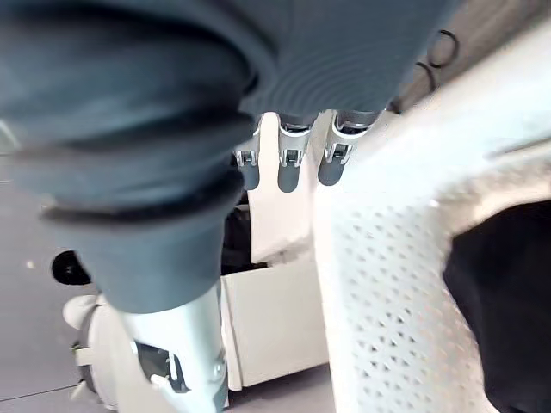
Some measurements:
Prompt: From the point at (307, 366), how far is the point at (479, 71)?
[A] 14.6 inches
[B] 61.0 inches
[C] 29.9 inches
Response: [A] 14.6 inches

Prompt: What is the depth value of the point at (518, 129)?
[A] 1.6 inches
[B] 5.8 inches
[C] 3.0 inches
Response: [B] 5.8 inches

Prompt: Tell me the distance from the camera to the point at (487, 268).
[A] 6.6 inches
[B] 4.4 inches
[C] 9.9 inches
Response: [A] 6.6 inches

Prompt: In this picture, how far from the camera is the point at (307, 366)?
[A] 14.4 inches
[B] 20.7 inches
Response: [A] 14.4 inches

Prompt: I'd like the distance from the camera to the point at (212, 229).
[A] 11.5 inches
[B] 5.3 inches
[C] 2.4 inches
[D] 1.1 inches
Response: [C] 2.4 inches

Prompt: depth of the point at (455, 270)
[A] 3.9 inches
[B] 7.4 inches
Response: [B] 7.4 inches

